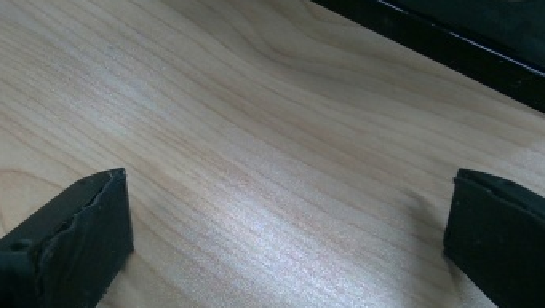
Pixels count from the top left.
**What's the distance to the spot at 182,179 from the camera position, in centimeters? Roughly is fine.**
In camera coordinates, the spot at 182,179 has a depth of 11 centimeters.

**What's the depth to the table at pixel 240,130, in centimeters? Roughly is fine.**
Along the camera's viewing axis, the table at pixel 240,130 is 12 centimeters out.

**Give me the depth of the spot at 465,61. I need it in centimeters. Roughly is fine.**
From the viewpoint of this photo, the spot at 465,61 is 13 centimeters away.

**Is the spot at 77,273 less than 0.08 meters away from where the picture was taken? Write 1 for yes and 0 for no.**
1

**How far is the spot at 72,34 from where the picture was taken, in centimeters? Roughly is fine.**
The spot at 72,34 sits 14 centimeters from the camera.

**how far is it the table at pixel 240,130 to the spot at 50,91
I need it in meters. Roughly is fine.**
The table at pixel 240,130 and the spot at 50,91 are 0.07 meters apart.

